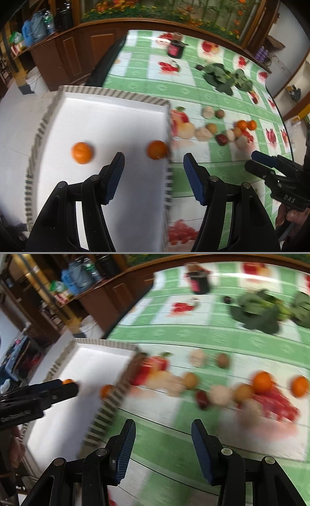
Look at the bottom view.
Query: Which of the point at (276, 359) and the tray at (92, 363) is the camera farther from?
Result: The tray at (92, 363).
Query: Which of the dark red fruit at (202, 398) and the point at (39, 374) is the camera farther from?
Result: The point at (39, 374).
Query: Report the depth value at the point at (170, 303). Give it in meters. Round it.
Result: 0.37 meters.
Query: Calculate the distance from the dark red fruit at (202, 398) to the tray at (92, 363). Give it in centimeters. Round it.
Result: 25 centimeters.
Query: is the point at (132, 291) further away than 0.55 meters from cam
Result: Yes.
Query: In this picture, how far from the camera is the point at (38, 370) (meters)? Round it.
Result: 2.58 meters.
